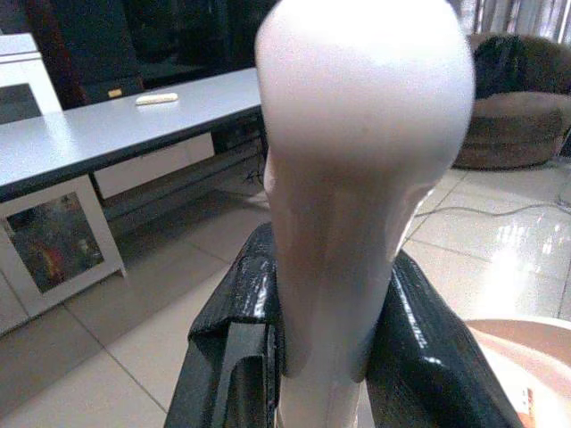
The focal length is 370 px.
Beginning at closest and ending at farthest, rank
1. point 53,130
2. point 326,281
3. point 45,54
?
point 326,281 < point 53,130 < point 45,54

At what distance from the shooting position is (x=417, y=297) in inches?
2.58

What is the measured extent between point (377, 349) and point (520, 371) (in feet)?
1.762

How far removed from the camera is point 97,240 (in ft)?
3.985

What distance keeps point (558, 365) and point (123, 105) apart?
110.7 cm

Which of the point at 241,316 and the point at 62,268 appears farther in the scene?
the point at 62,268

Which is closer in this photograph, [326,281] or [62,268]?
[326,281]

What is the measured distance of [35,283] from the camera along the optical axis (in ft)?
3.616

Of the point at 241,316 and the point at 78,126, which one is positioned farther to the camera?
the point at 78,126

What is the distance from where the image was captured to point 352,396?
81 millimetres

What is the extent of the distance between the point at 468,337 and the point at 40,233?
1283mm

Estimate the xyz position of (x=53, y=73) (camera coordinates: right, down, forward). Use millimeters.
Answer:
(-703, -421, 1083)

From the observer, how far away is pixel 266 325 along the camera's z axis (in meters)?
0.061

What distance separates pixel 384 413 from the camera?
2.71 inches

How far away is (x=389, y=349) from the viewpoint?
62mm

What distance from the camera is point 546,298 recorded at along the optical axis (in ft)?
3.407

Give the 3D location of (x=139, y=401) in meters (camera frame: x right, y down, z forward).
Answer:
(-0.362, 0.457, 0.883)

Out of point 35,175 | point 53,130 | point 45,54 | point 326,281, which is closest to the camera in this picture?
point 326,281

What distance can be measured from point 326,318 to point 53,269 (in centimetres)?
131.5

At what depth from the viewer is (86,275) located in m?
1.216

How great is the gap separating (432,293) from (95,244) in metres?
1.330

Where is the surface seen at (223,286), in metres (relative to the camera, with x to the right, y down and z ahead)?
(-0.012, 0.014, 0.069)

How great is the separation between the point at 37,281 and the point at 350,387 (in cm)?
130.4
